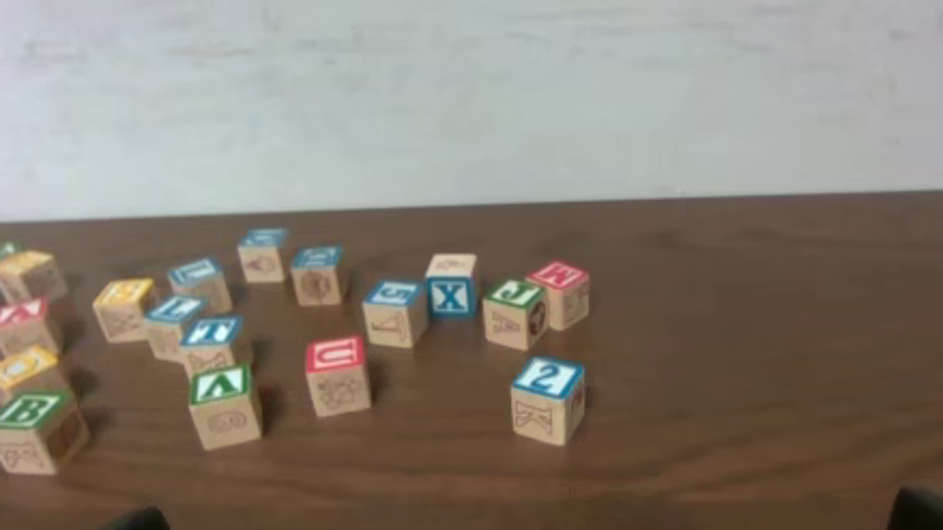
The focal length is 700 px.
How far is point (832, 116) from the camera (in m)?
0.571
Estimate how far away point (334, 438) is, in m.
0.366
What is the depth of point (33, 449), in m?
0.342
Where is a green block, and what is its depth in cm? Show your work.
Location: (218, 385)
Edges: (191, 390), (250, 377)
Size in pixels = √((250 − 191)² + (390 − 377)²) = 60 px
Real size ≈ 3.0 cm
Depth = focal length × real size ÷ size in pixels = 700 × 3.0 ÷ 60 = 35.0 cm
